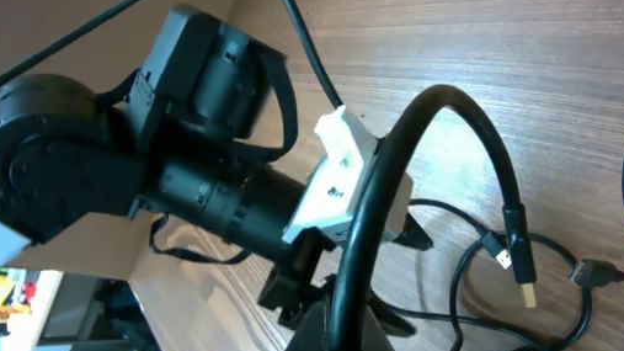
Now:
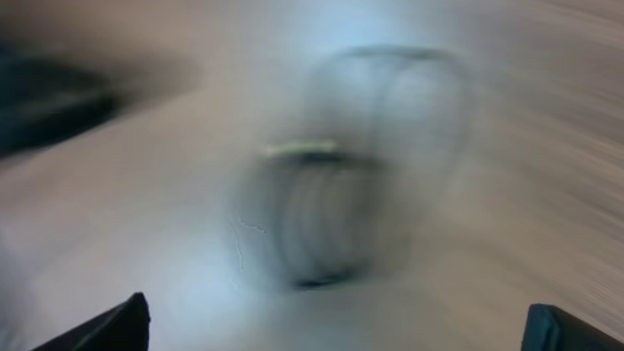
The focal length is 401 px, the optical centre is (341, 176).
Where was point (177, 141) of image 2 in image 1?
hidden
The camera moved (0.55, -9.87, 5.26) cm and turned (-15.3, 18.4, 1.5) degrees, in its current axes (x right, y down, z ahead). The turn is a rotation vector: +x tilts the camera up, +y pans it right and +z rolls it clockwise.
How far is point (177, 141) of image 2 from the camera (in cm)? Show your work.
Match in image 1: hidden, so can't triangulate
Estimated depth ~ 39.7 cm
